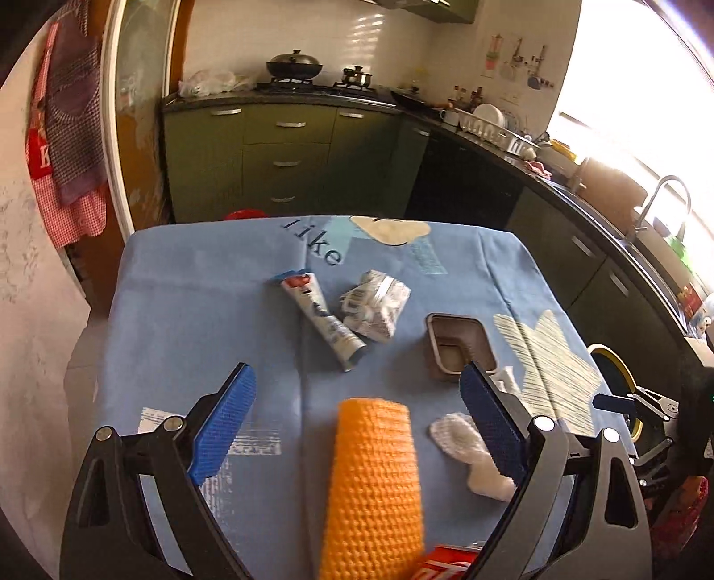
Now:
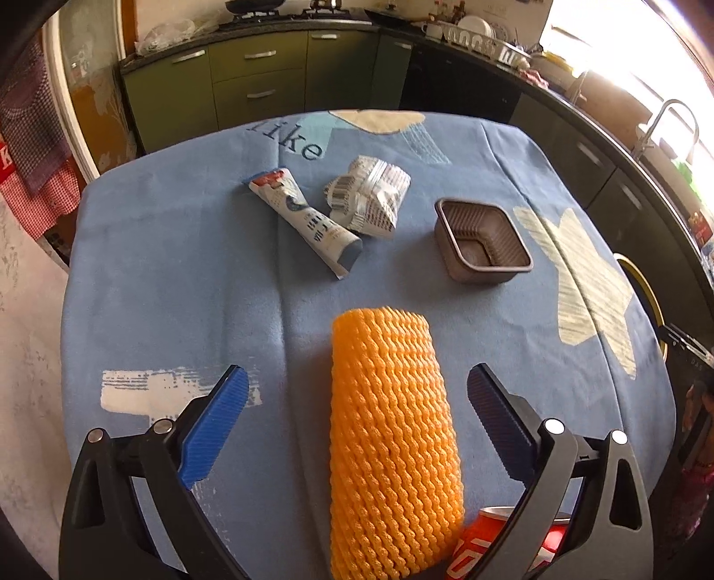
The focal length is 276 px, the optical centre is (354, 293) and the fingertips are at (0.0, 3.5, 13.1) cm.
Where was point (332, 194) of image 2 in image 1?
[347, 303]
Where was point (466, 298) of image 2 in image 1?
[441, 393]
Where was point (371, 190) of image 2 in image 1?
[377, 305]
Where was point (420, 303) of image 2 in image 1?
[405, 396]
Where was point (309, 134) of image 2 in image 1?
[332, 240]
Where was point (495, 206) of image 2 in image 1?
[474, 319]
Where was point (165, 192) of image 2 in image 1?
[208, 269]
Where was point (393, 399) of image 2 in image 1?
[377, 459]
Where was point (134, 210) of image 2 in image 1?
[179, 277]
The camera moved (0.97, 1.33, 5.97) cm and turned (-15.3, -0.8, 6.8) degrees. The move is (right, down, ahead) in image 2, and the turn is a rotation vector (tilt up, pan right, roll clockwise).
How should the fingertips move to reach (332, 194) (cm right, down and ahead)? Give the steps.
Match in image 1: (347, 303)
Lens distortion: too large to triangulate
Depth by eye: about 18.7 cm
Right of the camera: about -1.6 cm
Down from the camera: about -7.1 cm
Offset = (right, down, depth) - fingertips = (-1.6, -7.1, 18.7) - (0.0, 3.5, 13.1) = (-1.6, -10.6, 5.6) cm
Would closing now pinch that exact spot? no
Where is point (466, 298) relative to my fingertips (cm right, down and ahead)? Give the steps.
Match in image 1: (441, 393)
Lens distortion: too large to triangulate
Depth by eye: about 17.9 cm
Right of the camera: about 7.7 cm
Down from the camera: about 0.3 cm
Offset = (right, down, depth) - fingertips = (7.7, 0.3, 17.9) - (0.0, 3.5, 13.1) = (7.7, -3.2, 4.8) cm
Would closing now pinch that exact spot? no
